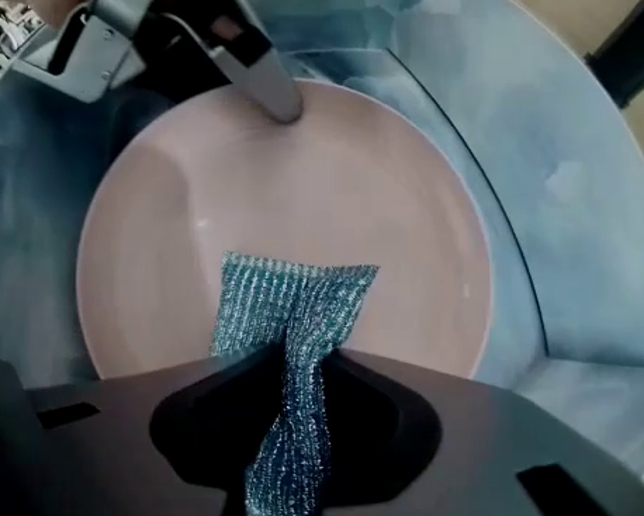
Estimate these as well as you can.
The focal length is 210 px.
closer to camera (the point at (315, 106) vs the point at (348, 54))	the point at (315, 106)
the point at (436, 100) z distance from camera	6.8in
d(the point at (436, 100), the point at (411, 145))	4.4in
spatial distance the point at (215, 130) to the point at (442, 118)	8.3in
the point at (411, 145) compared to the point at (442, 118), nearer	the point at (411, 145)
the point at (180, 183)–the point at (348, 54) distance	9.1in
